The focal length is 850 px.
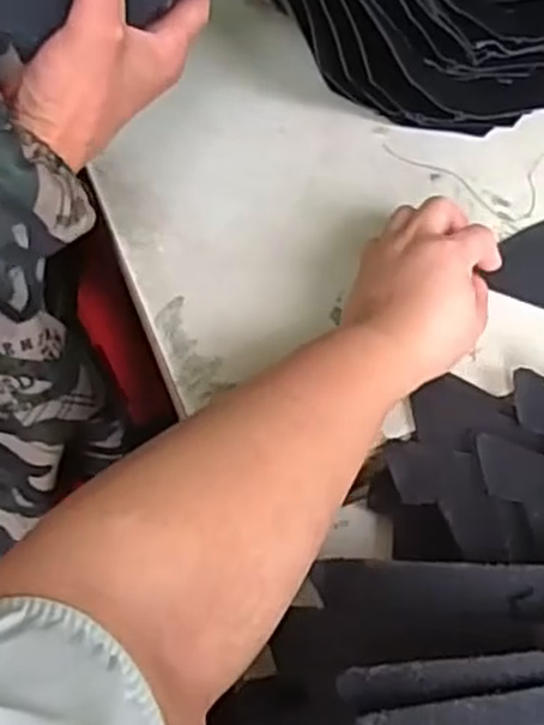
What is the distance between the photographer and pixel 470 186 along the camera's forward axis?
575mm

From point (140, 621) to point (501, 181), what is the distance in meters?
0.41

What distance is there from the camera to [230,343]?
0.51m

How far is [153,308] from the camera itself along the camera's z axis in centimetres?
52.2

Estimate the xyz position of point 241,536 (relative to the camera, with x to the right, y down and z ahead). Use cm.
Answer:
(-1.1, 6.5, 32.8)

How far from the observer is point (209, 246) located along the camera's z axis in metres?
0.56

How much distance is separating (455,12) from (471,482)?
350 mm

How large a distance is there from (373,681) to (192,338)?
24.6 cm

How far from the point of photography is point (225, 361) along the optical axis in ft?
1.62

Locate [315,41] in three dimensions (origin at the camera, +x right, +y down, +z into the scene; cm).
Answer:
(3.1, -22.5, 57.9)

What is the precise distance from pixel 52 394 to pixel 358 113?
298mm

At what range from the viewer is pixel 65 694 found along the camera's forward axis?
0.801 ft

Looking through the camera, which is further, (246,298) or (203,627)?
(246,298)

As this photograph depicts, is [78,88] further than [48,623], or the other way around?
[78,88]

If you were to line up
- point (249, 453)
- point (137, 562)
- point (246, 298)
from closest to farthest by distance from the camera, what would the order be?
point (137, 562) < point (249, 453) < point (246, 298)

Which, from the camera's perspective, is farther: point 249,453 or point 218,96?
point 218,96

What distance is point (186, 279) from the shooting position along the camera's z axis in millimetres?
539

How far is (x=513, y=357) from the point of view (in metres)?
0.49

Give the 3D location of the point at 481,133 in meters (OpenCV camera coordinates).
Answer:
(0.154, -0.169, 0.607)

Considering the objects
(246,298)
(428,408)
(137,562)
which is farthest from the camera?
(246,298)

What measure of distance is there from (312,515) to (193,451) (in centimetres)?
6.0

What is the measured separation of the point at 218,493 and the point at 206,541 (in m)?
0.02

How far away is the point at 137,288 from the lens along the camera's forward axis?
1.757 ft
